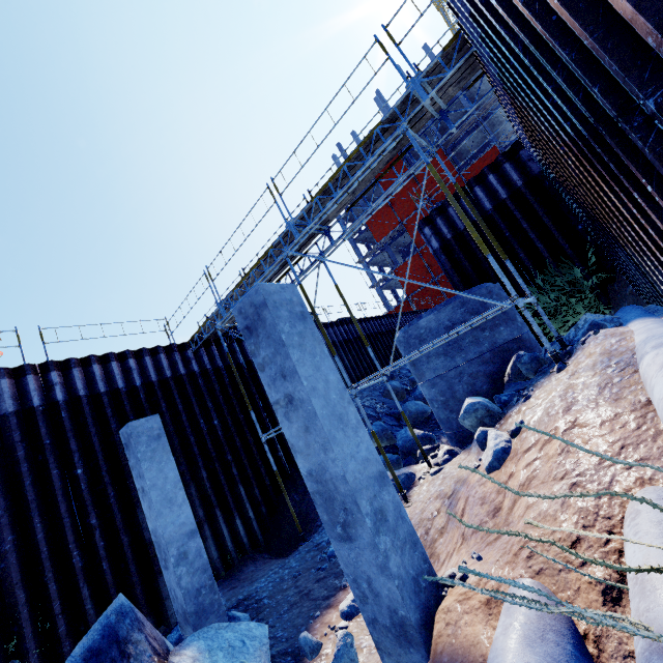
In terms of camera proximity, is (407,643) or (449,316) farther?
(449,316)

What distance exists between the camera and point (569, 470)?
2.98 metres

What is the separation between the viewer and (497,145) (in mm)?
32844

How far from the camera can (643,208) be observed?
2.99m

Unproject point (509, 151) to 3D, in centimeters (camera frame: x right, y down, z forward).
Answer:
(552, -559, 1030)

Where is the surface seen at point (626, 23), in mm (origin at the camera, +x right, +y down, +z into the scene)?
(1330, -1391, 1496)

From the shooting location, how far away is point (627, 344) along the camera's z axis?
420 centimetres

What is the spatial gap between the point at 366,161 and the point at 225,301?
250 inches

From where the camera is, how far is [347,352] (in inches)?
749

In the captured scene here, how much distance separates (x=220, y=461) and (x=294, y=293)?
9.39m

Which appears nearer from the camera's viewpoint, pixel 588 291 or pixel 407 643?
pixel 407 643

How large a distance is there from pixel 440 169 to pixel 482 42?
1426 inches

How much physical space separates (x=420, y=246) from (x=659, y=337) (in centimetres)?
3751

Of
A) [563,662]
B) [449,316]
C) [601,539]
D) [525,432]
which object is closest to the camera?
[563,662]

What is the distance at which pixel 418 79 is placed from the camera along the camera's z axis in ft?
20.3

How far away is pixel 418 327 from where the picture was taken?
29.3 ft

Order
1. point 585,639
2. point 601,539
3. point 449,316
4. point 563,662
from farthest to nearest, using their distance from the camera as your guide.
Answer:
point 449,316 > point 601,539 > point 585,639 > point 563,662

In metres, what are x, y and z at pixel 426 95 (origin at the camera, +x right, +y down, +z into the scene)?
(1.75, -4.35, 6.11)

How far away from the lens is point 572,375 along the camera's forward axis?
452 cm

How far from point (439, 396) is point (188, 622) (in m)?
7.12

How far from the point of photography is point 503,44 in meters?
3.53

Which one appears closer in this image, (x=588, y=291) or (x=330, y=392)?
(x=330, y=392)

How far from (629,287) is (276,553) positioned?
1262 centimetres
